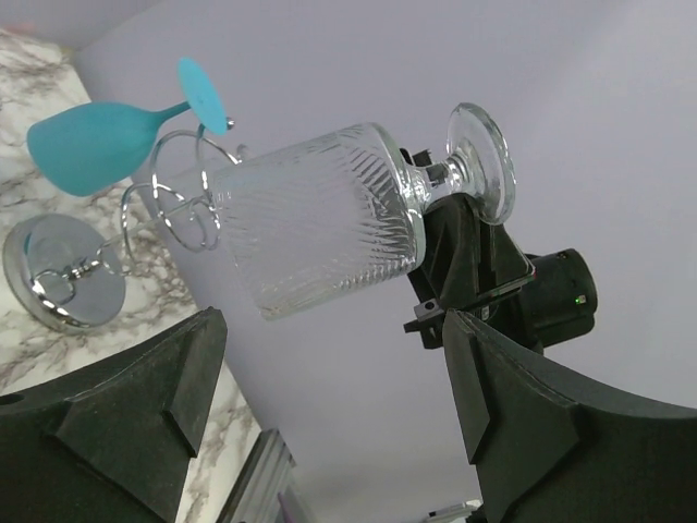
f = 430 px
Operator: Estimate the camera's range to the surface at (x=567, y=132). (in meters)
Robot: 0.624
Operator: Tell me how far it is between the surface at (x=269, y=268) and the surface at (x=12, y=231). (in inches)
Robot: 18.0
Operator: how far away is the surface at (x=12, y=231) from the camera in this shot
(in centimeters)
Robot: 45.8
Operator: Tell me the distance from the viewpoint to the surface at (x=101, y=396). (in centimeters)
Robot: 7.6
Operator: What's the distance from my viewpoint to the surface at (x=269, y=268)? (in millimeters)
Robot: 155
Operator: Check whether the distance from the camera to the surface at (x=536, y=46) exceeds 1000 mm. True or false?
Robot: false
